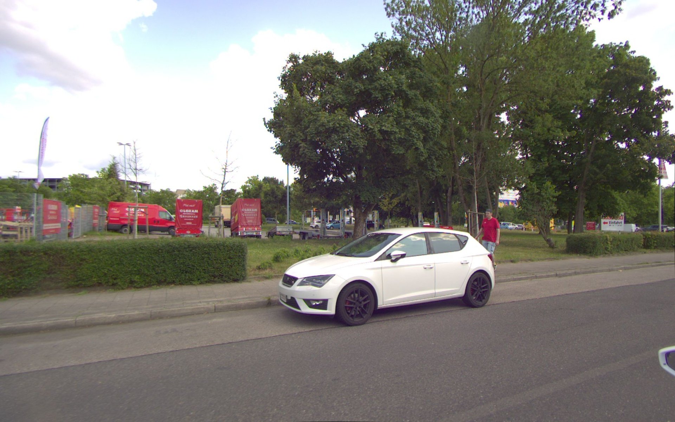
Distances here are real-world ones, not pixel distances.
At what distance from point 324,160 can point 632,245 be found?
16.8 meters

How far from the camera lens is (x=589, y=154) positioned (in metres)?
32.6

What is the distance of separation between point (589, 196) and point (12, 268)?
39.2 m

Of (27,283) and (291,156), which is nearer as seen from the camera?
(27,283)

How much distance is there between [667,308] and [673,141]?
29.3m

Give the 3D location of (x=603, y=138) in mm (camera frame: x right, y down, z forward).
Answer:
(25106, -6844, 32934)

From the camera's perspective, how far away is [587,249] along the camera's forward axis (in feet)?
51.6

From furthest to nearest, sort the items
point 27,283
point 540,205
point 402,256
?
point 540,205
point 27,283
point 402,256

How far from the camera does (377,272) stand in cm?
544

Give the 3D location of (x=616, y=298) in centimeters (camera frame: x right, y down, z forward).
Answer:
(550, 161, 689)

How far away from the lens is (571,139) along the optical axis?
3593cm

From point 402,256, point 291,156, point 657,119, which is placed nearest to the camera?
point 402,256

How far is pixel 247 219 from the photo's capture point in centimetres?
2054

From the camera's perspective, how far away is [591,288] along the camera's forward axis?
26.6ft

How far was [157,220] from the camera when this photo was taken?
30.1m

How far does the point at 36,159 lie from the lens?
52.1 ft

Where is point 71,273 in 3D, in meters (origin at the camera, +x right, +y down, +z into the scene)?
(-5.42, 1.16, 6.99)

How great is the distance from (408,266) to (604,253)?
594 inches

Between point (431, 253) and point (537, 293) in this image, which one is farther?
point (537, 293)

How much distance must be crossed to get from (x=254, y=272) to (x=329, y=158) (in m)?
10.5

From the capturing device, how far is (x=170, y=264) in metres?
7.77

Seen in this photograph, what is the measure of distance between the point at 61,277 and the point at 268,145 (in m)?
14.5

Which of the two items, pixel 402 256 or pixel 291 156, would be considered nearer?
pixel 402 256
